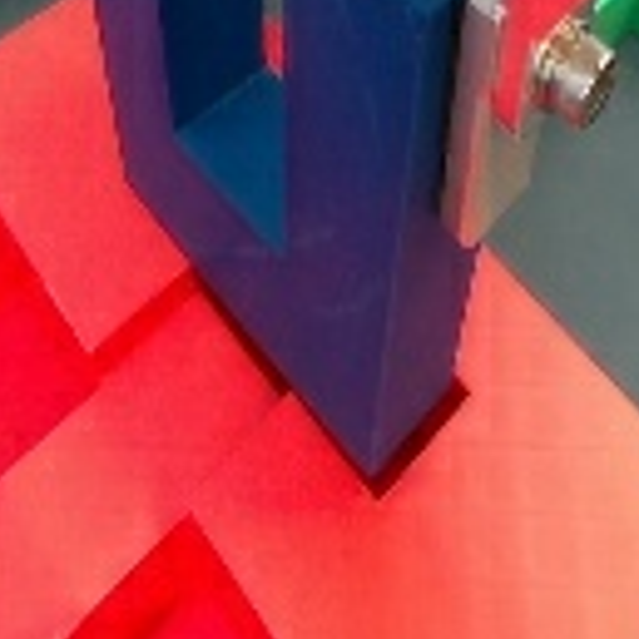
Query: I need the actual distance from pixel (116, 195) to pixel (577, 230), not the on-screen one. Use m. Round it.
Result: 0.17 m.
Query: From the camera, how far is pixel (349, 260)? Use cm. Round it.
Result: 15 cm.
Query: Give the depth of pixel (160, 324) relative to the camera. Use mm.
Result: 218 mm.
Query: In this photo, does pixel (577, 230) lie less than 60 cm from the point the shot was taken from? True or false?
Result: True.
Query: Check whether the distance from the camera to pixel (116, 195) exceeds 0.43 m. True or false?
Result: False.
